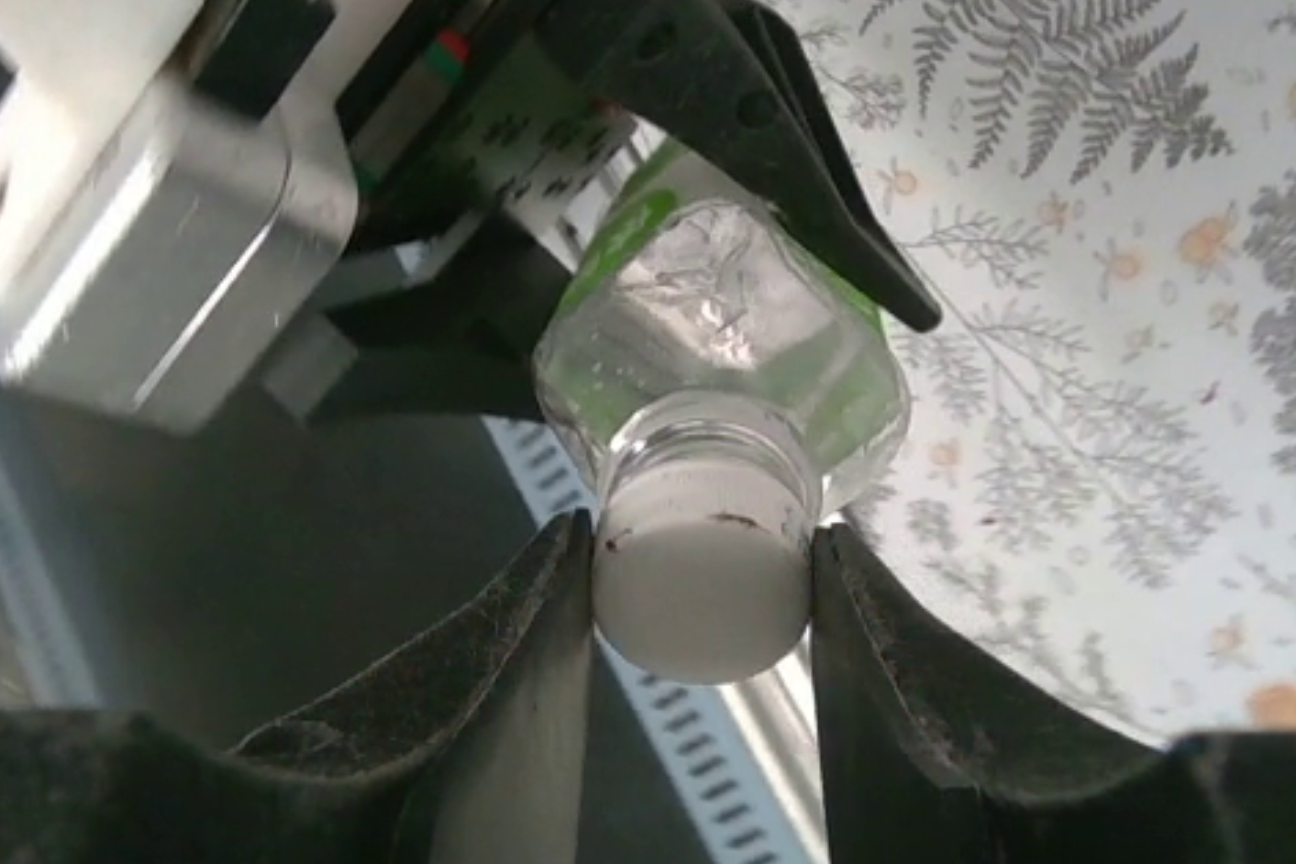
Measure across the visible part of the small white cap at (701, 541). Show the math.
Actual span ≈ 3.1 cm
Endpoints: (697, 683), (705, 455)
Apparent span = sqrt((705 - 697)^2 + (683 - 455)^2) = 228 px
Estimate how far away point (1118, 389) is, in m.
0.392
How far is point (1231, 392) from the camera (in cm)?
37.6
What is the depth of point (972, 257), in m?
0.414
